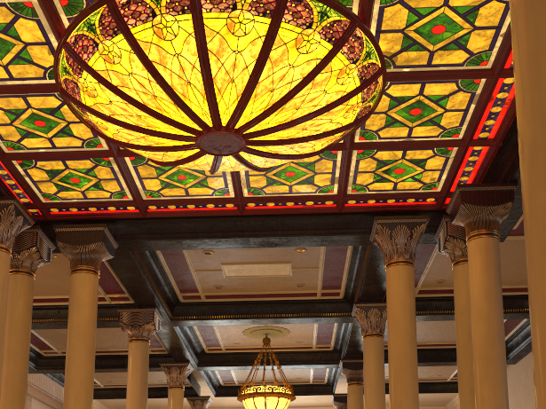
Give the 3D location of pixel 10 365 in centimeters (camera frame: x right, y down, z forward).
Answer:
(-317, 192, 917)

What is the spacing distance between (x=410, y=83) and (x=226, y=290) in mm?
6355

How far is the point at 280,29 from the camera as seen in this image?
21.2 ft

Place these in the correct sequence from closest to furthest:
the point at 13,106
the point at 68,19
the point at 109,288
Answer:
the point at 68,19 → the point at 13,106 → the point at 109,288

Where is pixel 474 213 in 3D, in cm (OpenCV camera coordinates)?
(225, 11, 884)

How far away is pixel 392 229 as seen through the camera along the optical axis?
31.6 feet

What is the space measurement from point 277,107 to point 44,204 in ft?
13.6

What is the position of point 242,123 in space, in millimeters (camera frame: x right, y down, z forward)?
(-278, -678, 7107)

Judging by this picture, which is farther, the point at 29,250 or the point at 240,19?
the point at 29,250

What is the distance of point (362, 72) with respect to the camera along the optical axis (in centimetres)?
708

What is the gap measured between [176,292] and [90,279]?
11.8ft

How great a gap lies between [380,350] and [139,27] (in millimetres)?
7698

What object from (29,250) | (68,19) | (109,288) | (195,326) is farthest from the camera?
(195,326)

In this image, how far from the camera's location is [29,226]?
31.2ft

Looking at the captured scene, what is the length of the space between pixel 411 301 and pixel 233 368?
8649mm

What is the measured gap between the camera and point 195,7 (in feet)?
20.5

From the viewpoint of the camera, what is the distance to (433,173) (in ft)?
30.4

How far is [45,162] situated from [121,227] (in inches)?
64.8

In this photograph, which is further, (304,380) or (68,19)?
(304,380)

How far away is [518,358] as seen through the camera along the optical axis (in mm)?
16669

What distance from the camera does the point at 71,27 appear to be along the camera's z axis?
6.66m

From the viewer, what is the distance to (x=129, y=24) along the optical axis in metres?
6.45

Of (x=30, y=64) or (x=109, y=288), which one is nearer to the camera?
(x=30, y=64)
